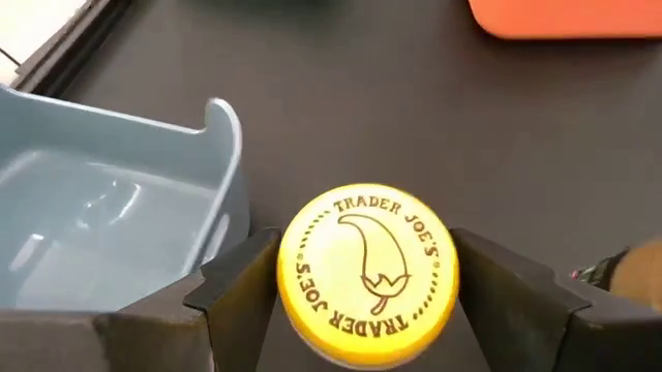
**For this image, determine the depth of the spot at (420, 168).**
~22.8 cm

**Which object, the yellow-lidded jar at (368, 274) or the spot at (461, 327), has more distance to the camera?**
the spot at (461, 327)

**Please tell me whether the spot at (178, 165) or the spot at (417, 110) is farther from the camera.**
the spot at (417, 110)

